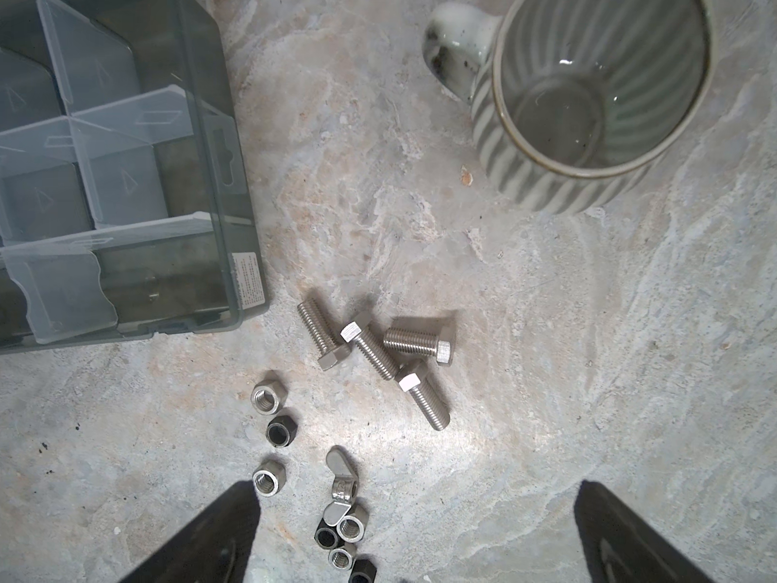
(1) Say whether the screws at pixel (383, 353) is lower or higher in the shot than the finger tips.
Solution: higher
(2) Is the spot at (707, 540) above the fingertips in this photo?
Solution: no
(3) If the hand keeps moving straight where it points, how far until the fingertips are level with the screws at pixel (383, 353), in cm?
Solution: 14.0 centimeters
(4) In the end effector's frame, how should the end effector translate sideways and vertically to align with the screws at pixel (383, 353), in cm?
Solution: 2.0 centimeters to the left and 4.4 centimeters down
